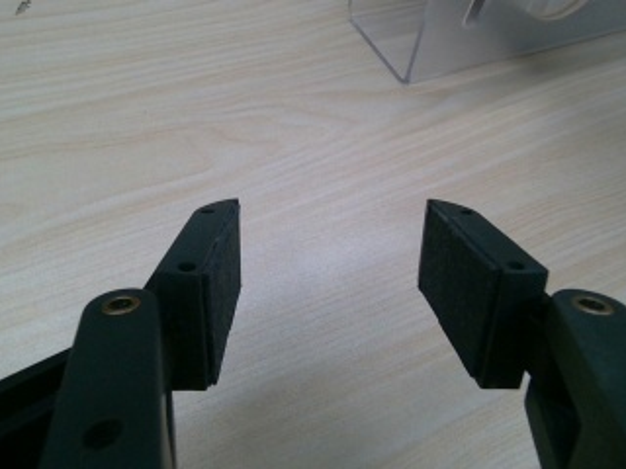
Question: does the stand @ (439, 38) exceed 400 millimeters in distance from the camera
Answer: No

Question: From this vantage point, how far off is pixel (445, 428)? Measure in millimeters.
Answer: 131 millimeters

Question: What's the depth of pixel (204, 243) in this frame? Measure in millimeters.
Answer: 84 millimeters

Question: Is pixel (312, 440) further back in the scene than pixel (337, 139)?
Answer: No

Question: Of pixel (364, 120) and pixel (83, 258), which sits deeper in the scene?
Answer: Pixel (364, 120)

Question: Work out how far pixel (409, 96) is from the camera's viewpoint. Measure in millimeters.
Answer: 215 millimeters

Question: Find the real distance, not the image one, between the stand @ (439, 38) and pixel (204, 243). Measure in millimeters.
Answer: 170 millimeters

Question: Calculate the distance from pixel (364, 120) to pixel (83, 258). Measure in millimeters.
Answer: 135 millimeters

